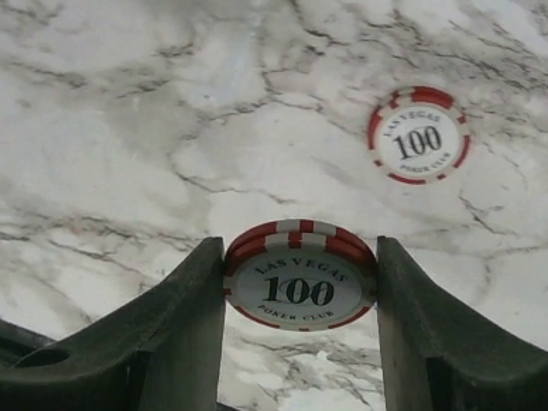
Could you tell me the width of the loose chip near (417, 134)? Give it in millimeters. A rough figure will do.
39 mm.
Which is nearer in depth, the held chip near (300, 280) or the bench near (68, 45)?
The held chip.
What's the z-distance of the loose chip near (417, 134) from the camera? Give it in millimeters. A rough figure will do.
219 mm.
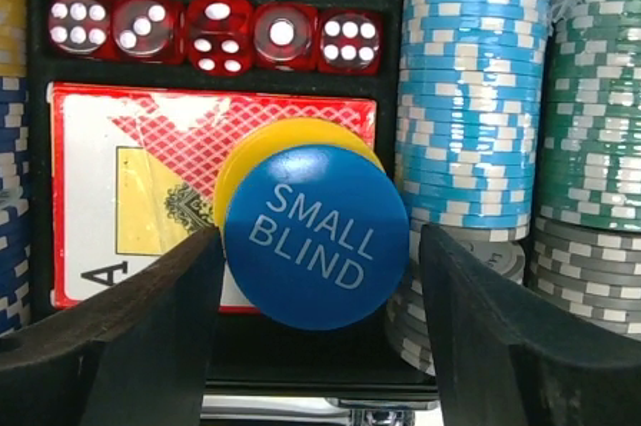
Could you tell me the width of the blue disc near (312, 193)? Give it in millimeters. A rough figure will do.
46 mm.
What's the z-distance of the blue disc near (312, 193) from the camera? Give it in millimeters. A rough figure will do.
137 mm.
